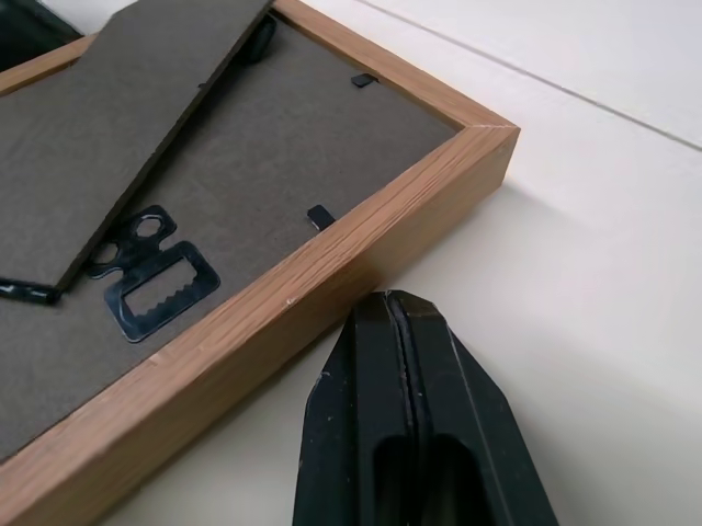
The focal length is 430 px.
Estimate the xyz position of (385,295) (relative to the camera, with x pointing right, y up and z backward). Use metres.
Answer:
(0.009, -0.007, -0.092)

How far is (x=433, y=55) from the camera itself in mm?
174

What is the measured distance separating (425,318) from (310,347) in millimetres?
31

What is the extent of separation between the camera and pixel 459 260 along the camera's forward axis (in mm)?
115

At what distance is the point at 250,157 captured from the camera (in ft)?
0.367

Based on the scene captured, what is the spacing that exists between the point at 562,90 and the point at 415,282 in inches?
3.89

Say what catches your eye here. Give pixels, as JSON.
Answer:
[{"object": "small black sawtooth hanger", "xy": [148, 276]}]

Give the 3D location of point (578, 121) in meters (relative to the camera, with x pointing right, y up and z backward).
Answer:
(0.078, 0.047, -0.143)

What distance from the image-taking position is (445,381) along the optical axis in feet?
0.207

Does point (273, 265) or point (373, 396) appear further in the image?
point (273, 265)

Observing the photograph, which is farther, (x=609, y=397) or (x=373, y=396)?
(x=609, y=397)

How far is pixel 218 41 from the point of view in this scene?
0.424 feet

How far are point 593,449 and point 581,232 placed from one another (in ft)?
0.185

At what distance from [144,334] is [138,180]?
0.044 m

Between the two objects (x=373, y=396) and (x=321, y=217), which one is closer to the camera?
(x=373, y=396)

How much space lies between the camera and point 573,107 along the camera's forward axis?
14.7 centimetres

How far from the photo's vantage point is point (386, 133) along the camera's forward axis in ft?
0.369

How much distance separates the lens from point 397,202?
3.58 inches
